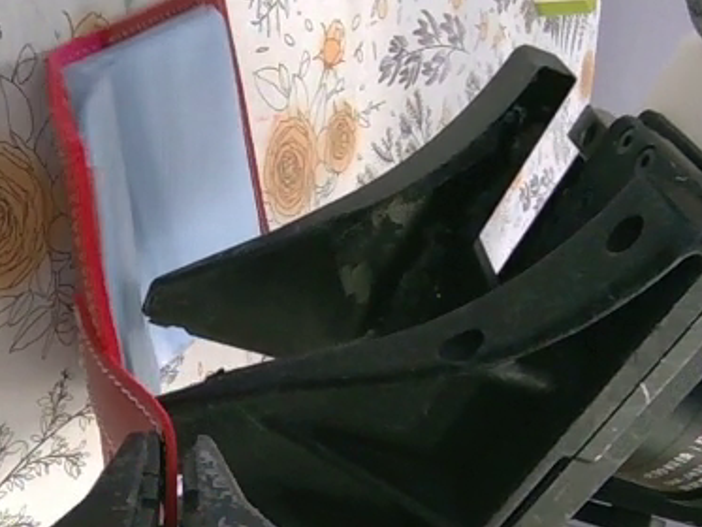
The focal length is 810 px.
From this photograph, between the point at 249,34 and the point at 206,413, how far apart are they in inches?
6.28

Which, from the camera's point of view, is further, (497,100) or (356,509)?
(497,100)

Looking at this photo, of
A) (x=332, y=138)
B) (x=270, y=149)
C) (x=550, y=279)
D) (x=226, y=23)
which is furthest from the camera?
(x=332, y=138)

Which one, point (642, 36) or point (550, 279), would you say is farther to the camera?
point (642, 36)

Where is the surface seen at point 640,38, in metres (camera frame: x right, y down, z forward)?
(0.229, -0.181, 0.744)

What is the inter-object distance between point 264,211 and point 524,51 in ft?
0.378

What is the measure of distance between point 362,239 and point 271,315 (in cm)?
3.3

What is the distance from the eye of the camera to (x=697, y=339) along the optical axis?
0.515 ft

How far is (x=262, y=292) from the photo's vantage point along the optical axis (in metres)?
0.224

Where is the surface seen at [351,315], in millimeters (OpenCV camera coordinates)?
(-1, 15, 229)

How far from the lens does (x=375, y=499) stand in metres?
0.180

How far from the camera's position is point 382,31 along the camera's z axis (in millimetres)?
381

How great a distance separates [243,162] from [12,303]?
104 millimetres

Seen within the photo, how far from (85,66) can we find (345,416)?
0.118m

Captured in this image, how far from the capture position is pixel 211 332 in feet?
0.748

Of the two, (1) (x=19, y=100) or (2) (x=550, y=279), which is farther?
(1) (x=19, y=100)

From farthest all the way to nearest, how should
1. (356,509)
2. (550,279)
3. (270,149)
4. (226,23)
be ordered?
(270,149)
(226,23)
(356,509)
(550,279)

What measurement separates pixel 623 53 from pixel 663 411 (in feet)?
2.074

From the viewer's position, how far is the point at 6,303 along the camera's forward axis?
200 mm

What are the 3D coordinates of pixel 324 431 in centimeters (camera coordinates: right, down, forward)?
(-0.6, 3.6, 17.6)

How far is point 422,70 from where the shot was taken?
424 millimetres

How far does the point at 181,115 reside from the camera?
0.820 ft

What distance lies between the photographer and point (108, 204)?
0.727 feet
